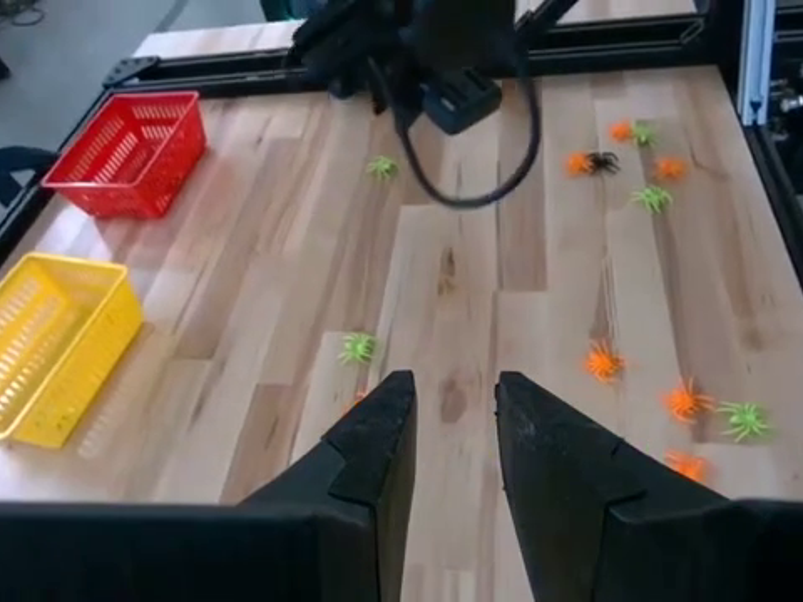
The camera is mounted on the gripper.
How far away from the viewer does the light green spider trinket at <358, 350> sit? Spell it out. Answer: forty-two centimetres
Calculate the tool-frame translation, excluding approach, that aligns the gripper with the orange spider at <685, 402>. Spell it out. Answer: right by seventeen centimetres and down by thirteen centimetres
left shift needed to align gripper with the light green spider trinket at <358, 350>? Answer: yep
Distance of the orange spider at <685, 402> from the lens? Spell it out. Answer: thirty-six centimetres
